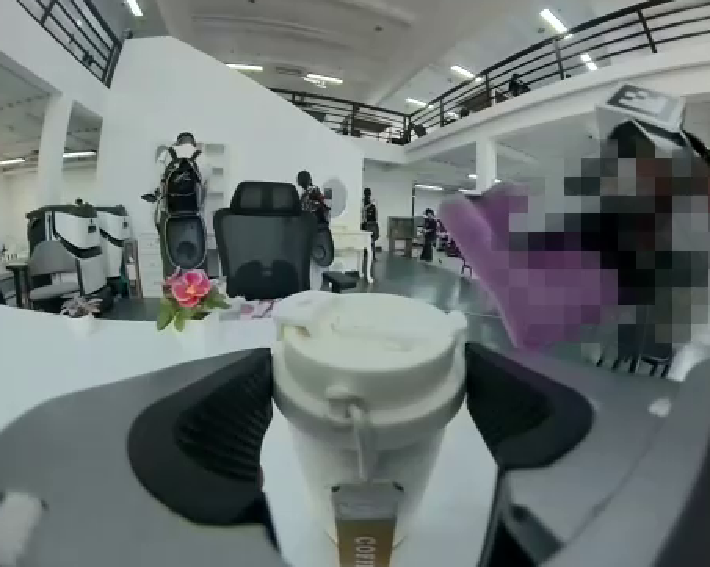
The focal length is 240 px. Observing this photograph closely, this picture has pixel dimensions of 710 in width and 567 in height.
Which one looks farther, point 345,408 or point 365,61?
point 365,61

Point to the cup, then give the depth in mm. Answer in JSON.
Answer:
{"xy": [365, 428], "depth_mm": 68}

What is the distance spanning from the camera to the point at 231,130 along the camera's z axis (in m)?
2.52

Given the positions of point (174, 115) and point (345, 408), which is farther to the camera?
point (174, 115)

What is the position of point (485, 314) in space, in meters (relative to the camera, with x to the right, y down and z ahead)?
(1.462, 0.390, 2.495)

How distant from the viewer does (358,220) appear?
362.3cm

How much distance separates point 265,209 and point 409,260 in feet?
16.46

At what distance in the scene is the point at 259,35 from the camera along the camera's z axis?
12.439ft

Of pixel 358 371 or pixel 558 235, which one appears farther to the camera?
pixel 558 235

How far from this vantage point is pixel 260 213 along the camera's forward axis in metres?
1.13

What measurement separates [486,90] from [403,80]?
302.8 cm

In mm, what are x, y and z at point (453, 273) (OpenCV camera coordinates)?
(1961, -161, 4490)

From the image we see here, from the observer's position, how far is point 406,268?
15.971ft

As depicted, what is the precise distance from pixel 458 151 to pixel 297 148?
3260mm

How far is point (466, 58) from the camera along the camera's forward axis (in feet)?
12.59

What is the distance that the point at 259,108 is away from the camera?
2597 mm

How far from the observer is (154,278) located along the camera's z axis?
2415mm

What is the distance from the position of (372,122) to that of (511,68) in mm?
3322
